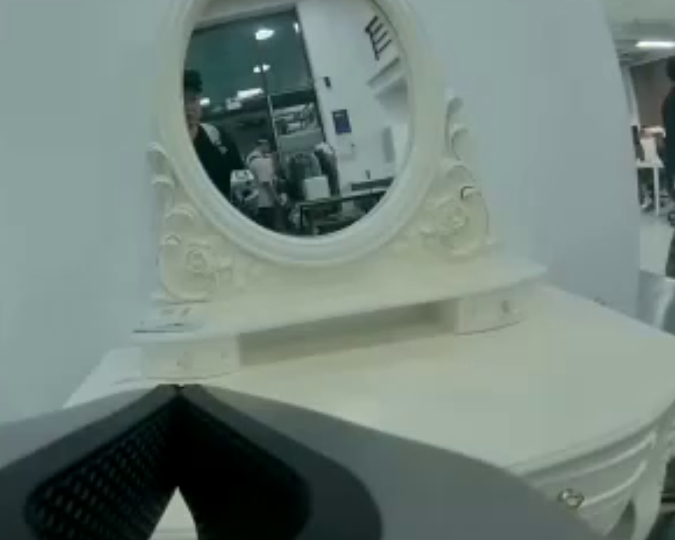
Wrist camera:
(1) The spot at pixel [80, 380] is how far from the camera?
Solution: 667 millimeters
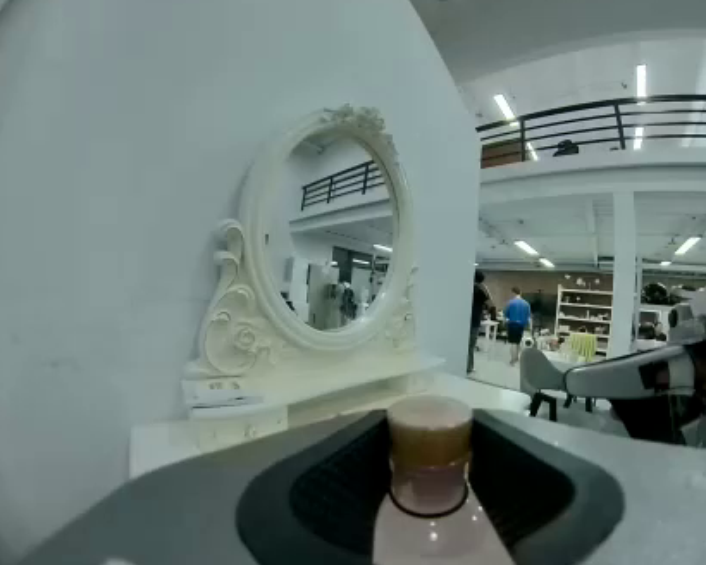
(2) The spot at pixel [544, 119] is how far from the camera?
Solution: 2618 millimeters
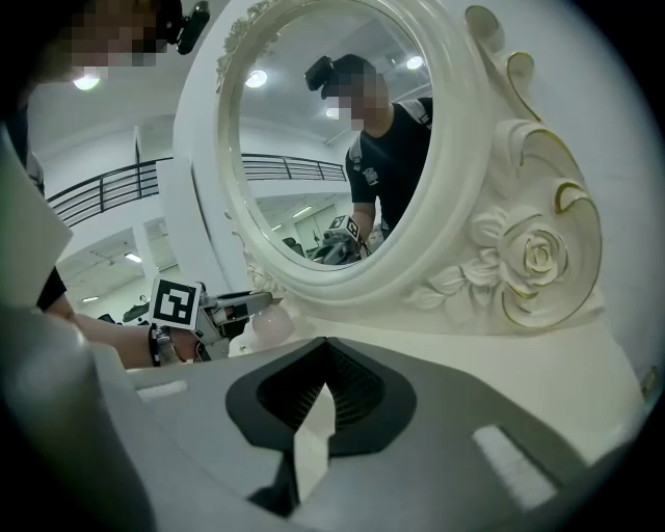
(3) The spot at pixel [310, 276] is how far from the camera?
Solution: 271 millimeters
